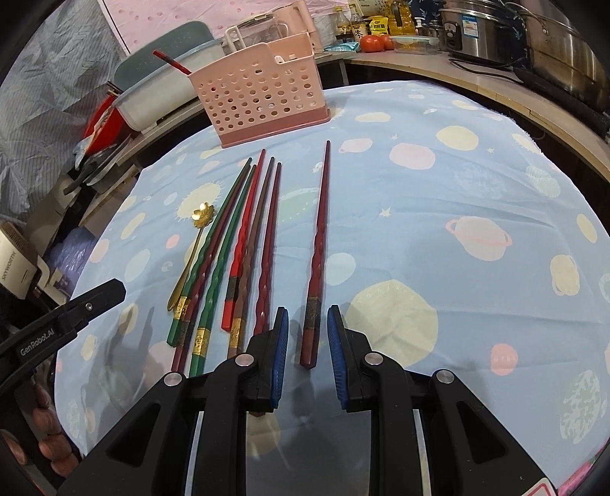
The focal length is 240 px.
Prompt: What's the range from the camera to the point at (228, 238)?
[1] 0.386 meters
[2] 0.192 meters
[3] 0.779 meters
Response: [2] 0.192 meters

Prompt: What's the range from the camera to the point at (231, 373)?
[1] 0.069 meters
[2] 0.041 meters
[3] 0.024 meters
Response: [1] 0.069 meters

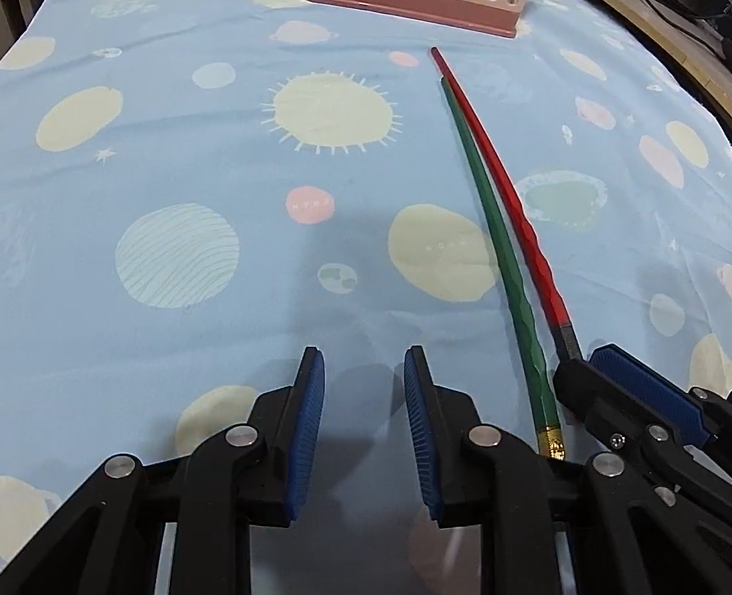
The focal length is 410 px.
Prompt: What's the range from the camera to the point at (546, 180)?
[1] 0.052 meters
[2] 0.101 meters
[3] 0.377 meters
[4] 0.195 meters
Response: [4] 0.195 meters

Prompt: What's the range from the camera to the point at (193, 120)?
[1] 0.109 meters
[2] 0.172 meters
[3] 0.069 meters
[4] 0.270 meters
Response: [2] 0.172 meters

